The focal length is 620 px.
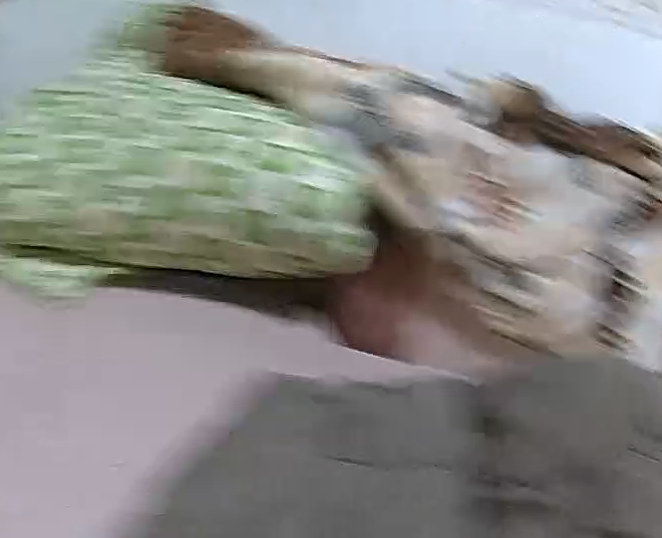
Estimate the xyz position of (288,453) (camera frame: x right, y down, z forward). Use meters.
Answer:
(-0.019, 0.087, 0.280)

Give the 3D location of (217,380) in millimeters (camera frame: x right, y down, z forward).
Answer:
(-102, 100, 541)

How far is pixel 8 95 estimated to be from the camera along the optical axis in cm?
104.3

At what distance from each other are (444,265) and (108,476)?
0.432 metres

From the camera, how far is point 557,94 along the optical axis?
93.2 cm

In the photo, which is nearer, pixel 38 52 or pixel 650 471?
pixel 650 471

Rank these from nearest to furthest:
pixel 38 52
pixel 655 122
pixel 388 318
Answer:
pixel 388 318, pixel 655 122, pixel 38 52

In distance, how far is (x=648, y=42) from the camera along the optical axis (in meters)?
0.889

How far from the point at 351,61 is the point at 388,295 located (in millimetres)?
399

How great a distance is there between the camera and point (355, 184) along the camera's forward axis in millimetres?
648

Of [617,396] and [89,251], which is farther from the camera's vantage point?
[89,251]

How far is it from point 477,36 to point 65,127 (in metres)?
0.636

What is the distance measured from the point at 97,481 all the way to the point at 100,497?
0.018 metres

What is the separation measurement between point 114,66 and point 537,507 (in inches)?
32.14

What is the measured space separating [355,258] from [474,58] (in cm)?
48.7

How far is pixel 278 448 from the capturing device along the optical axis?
0.284 meters

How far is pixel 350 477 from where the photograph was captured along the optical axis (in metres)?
0.265

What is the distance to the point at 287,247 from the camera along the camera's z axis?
647 mm

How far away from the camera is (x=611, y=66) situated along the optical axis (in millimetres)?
909

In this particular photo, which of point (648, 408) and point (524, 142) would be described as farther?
point (524, 142)

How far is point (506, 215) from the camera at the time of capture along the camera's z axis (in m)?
0.708

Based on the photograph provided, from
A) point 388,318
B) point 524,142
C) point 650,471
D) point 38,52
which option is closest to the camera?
point 650,471

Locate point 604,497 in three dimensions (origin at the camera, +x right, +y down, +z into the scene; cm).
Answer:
(12.7, 9.2, 24.3)
